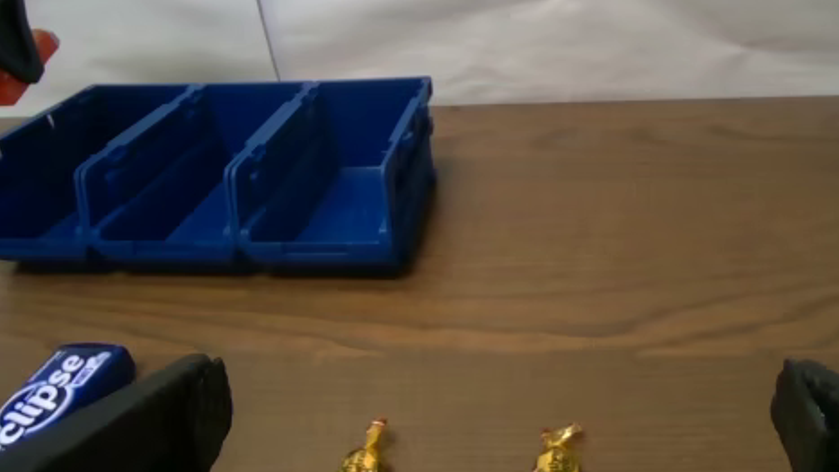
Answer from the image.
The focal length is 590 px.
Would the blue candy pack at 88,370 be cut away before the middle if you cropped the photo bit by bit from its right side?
no
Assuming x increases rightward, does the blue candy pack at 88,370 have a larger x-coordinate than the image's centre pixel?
no
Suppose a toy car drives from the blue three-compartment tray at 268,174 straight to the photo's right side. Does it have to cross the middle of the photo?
yes
